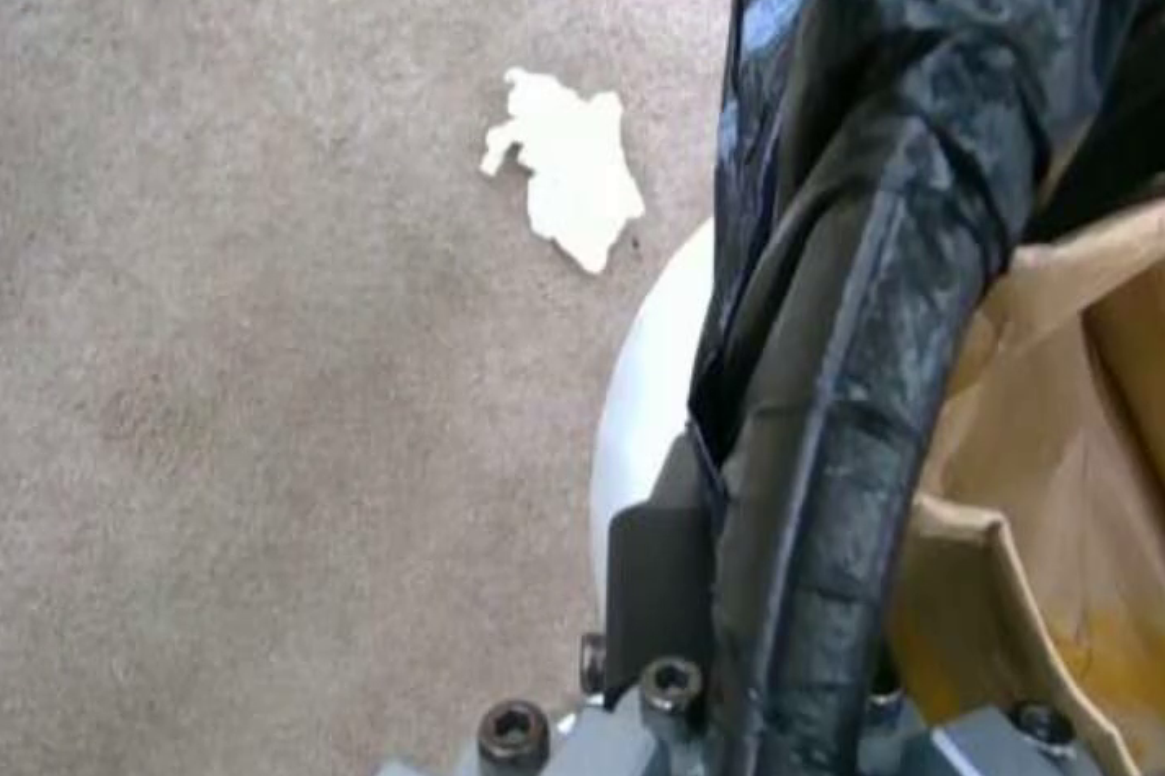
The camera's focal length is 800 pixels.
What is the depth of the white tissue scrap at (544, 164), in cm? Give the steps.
Real size ~ 10.4 cm
Endpoints: (488, 147), (639, 194)
Size in pixels = sqrt((639 - 488)**2 + (194 - 147)**2) = 158 px
Distance from the camera = focal length * real size / size in pixels = 800 * 10.4 / 158 = 52.7 cm
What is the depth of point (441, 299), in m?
0.479
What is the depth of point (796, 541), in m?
0.073
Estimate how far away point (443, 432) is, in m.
0.462
